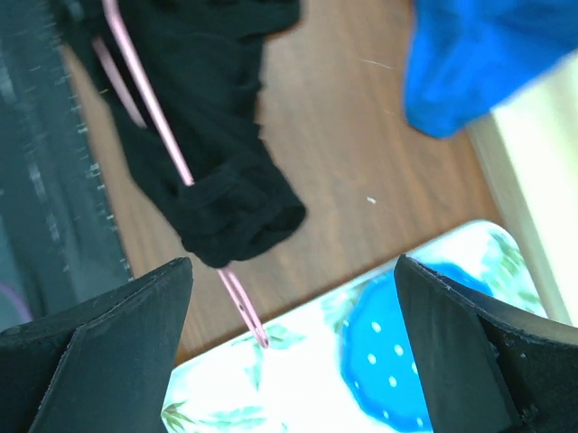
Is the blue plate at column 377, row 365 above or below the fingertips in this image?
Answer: The blue plate at column 377, row 365 appears below the fingertips in the image.
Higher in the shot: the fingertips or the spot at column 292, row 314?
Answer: In the shot, the fingertips appear higher than the spot at column 292, row 314.
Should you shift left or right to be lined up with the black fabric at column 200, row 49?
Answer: Left, no doubt.
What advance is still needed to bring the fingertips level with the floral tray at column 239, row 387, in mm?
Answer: 30mm or so.
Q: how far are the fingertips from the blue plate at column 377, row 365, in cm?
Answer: Looks like 30.3cm.
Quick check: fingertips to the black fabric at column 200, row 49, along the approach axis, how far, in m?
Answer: Something like 0.273m.
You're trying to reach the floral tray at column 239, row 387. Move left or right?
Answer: I'm going with left.
